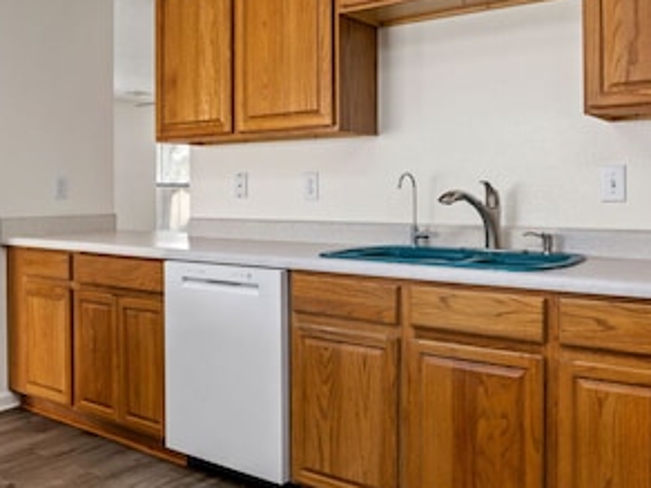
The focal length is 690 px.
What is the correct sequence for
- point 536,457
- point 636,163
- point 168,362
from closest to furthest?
point 536,457 < point 636,163 < point 168,362

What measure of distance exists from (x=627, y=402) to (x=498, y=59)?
1352 millimetres

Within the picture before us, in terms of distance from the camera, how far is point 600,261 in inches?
87.2

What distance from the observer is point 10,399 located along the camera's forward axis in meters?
3.59

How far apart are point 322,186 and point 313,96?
1.60 feet

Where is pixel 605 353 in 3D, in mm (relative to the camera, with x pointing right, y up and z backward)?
(722, -278, -1823)

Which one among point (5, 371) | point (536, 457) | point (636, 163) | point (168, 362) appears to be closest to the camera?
point (536, 457)

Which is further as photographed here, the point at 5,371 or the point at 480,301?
the point at 5,371

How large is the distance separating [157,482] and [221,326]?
68cm

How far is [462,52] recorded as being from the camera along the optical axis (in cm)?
266

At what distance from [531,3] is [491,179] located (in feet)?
2.16

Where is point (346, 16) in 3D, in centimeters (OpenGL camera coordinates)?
(8, 91, -271)

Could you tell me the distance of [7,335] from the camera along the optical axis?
11.7 ft

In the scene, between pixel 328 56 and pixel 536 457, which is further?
pixel 328 56

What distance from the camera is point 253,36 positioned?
292 cm

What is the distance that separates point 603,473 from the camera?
1.85 m

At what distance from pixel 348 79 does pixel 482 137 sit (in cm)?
58

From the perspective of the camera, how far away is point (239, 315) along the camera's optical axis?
99.5 inches

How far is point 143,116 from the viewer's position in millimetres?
9749

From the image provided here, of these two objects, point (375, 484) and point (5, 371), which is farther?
point (5, 371)

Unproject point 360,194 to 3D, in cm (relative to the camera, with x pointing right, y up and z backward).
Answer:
(15, 22, -299)

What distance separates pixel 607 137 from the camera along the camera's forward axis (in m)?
2.36

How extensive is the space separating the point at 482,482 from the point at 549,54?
1467mm
